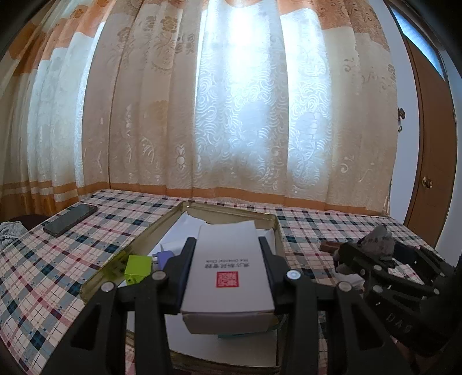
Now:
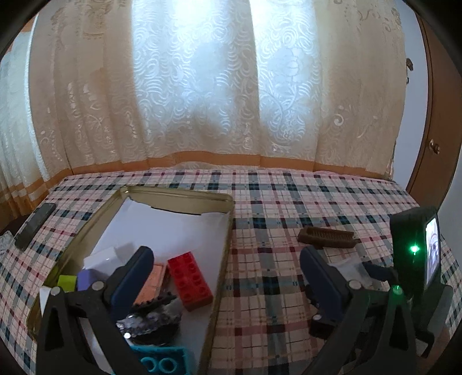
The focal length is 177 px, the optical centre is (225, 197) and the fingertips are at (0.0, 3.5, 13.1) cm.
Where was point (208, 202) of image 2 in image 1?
[254, 221]
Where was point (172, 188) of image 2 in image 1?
[226, 208]
